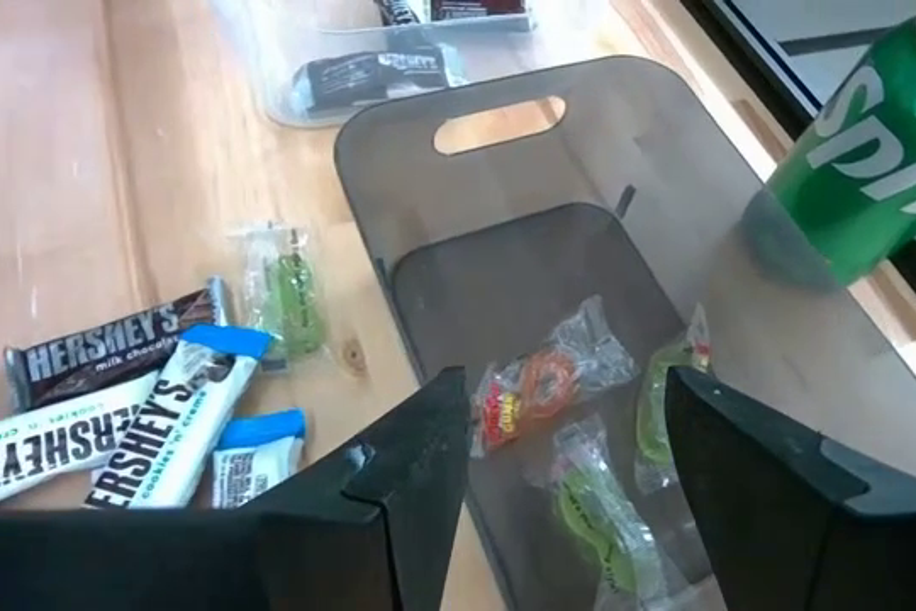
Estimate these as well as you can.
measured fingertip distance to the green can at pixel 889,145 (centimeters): 16
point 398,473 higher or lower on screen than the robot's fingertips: lower
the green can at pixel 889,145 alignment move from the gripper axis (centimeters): right by 12, up by 4
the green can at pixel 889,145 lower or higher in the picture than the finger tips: higher
